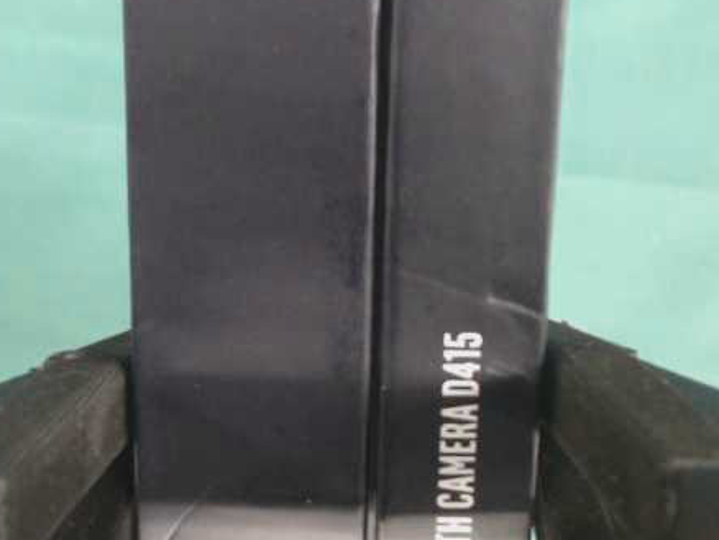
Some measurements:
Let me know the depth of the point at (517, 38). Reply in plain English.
Looks like 0.107 metres.
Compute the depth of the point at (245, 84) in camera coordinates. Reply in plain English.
I'd say 0.109 metres.
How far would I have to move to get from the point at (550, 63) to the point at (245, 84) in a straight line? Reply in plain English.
My estimate is 0.031 metres.
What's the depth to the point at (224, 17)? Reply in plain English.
About 0.107 metres from the camera.
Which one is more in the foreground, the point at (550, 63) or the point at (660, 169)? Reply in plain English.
The point at (550, 63) is in front.
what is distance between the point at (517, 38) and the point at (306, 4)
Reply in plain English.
About 0.021 metres, straight-line.
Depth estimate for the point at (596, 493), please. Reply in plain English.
The camera is 0.115 metres from the point at (596, 493).
